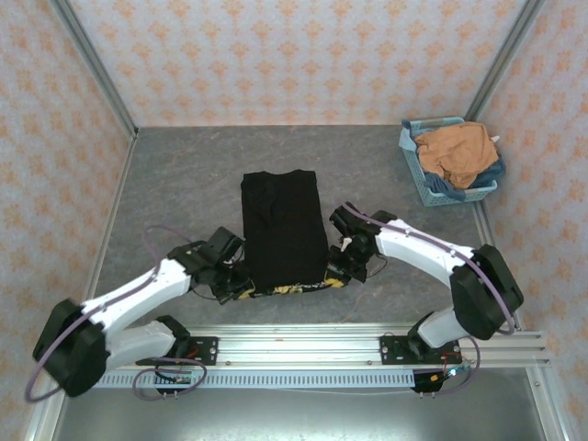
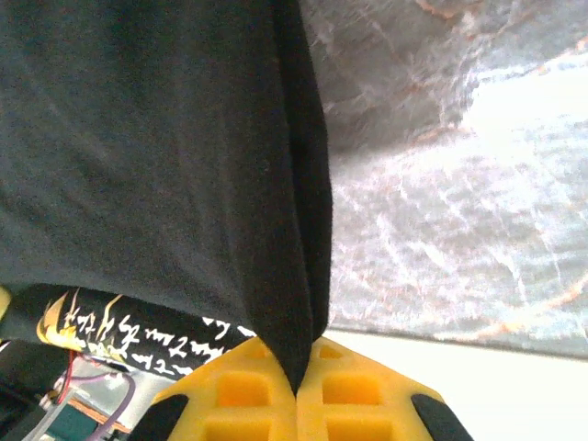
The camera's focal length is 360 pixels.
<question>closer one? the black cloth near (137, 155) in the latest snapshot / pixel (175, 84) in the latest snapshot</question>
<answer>Pixel (175, 84) in the latest snapshot</answer>
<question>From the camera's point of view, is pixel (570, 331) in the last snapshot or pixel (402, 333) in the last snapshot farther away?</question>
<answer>Pixel (402, 333) in the last snapshot</answer>
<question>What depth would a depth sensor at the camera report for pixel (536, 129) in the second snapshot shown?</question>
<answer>0.095 m</answer>
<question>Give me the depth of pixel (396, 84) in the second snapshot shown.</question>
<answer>0.100 m</answer>
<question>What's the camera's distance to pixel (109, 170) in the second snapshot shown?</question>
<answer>0.154 m</answer>
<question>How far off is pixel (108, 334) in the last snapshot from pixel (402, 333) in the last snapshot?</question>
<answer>0.162 m</answer>
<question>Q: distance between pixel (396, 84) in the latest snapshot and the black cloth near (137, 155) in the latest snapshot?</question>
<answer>0.101 m</answer>
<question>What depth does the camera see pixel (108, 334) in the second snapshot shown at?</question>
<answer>0.202 m</answer>
